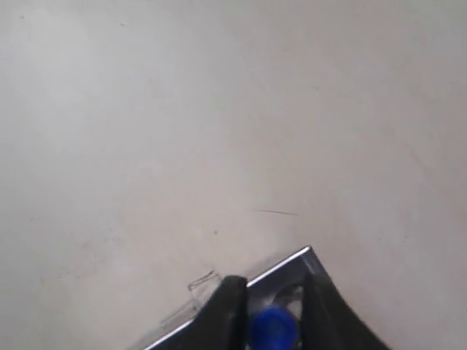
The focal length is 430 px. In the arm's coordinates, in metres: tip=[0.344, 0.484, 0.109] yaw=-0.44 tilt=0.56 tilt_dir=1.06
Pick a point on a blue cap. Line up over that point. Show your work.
Blue cap: pixel (272, 327)
Where the gripper would land: (276, 305)
Gap right in the picture ~ -0.001 m
Gap up in the picture ~ -0.006 m
Picture right, in the arm's axes = (cos(yaw), sin(yaw)) = (cos(-0.44), sin(-0.44)) = (0.905, -0.426)
Picture up, in the arm's axes = (-sin(yaw), cos(yaw)) = (0.426, 0.905)
Move = gap right * picture right + gap up * picture up = -0.001 * (0.905, -0.426) + (-0.006) * (0.426, 0.905) = (-0.003, -0.005) m
Target = tip + move = (0.344, 0.484) + (-0.003, -0.005) = (0.341, 0.479) m
Distance to move = sqrt((-0.003)**2 + (-0.005)**2) = 0.006 m
Lined up before the move (within 0.02 m)? 0.006 < 0.02, so yes
